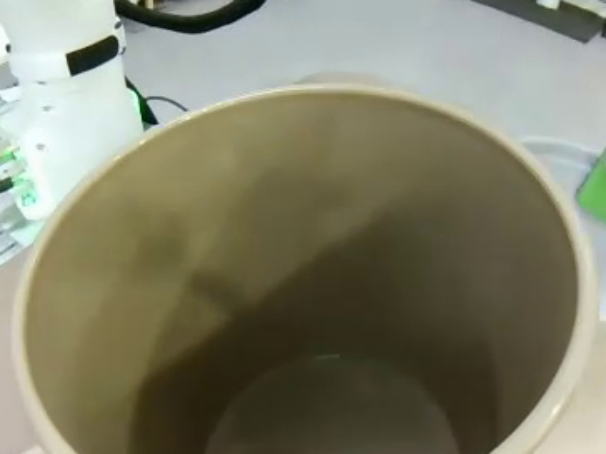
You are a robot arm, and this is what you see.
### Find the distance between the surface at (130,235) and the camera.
11.5 cm.

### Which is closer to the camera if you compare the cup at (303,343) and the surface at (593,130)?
The cup at (303,343).

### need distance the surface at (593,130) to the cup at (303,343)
253.3 cm.

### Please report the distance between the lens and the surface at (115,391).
11.1 cm.

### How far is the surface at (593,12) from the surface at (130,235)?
417.5 cm.

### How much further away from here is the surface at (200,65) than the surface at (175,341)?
243.4 cm.

